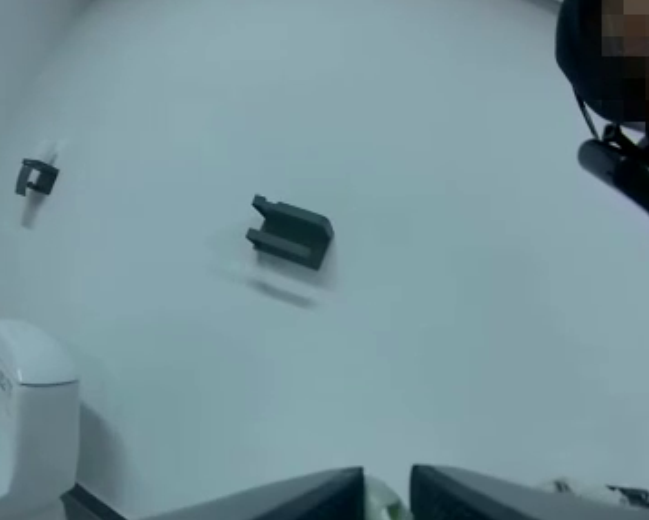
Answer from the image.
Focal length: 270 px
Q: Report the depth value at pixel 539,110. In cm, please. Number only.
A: 69.1
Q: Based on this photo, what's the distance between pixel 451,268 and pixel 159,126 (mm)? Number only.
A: 993
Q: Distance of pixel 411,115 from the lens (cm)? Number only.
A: 72.9
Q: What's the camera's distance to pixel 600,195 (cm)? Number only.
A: 59.5
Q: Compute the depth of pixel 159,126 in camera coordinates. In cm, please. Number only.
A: 86.4
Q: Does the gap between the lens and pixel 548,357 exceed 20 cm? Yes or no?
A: yes
